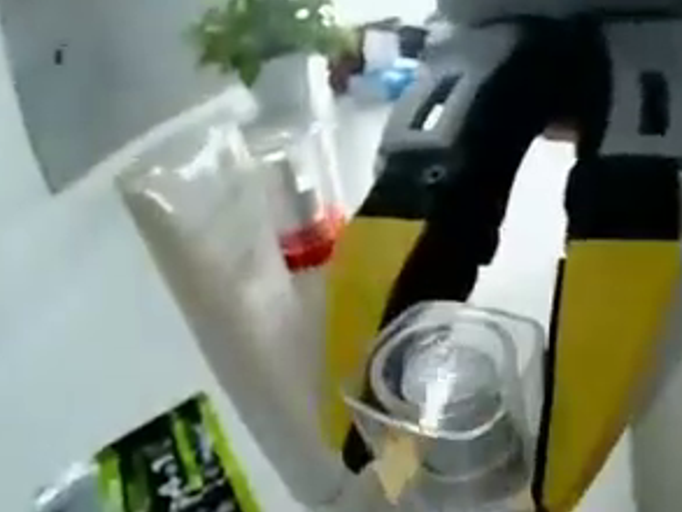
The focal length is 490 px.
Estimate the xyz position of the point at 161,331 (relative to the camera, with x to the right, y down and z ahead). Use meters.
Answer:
(-0.157, 0.060, 0.405)

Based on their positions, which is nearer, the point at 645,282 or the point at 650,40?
the point at 645,282

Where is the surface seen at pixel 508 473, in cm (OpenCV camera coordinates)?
(2.6, 3.4, 7.0)

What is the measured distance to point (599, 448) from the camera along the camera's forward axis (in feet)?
0.207

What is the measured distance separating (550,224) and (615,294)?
1.189ft

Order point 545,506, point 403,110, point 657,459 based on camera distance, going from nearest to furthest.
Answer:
1. point 545,506
2. point 403,110
3. point 657,459

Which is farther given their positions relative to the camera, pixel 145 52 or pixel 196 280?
pixel 145 52

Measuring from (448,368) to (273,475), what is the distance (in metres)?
0.208

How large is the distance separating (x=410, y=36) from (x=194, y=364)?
3.712 ft

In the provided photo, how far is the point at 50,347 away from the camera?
1.448 feet

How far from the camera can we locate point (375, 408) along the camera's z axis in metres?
0.079

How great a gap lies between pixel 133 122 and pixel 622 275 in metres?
3.035

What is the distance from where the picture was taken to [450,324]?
8.3 centimetres

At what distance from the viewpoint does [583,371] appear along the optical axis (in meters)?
0.066

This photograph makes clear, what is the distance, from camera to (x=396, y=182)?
110 millimetres

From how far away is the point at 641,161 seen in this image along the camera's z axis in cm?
8.1

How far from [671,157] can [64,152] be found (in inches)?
132.98

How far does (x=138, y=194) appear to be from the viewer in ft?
0.384

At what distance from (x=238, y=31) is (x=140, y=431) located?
0.888 m

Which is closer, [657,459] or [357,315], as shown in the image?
[357,315]

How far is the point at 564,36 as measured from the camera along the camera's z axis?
121 millimetres

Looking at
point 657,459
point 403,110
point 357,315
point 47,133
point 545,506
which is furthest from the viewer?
point 47,133

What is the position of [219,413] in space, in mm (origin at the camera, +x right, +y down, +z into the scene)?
(-81, 98, 302)
